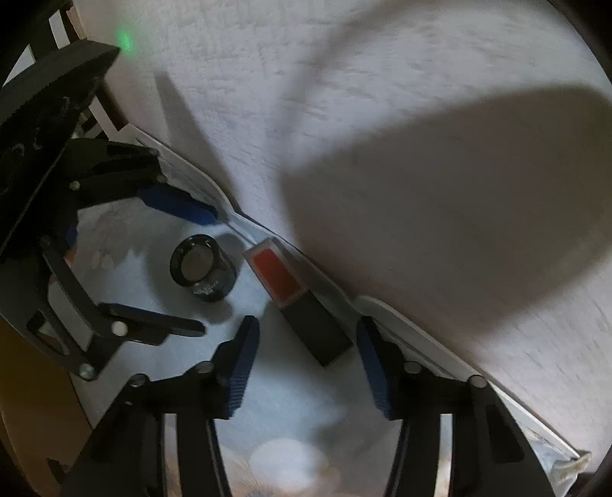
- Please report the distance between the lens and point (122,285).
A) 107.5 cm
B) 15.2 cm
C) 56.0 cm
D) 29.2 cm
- B)
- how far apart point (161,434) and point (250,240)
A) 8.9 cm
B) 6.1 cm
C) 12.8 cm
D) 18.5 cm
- C)
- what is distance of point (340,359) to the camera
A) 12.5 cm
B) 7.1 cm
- A)
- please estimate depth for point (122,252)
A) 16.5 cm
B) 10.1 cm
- A)
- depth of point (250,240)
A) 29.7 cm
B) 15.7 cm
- B)
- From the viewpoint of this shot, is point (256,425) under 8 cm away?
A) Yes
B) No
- B)
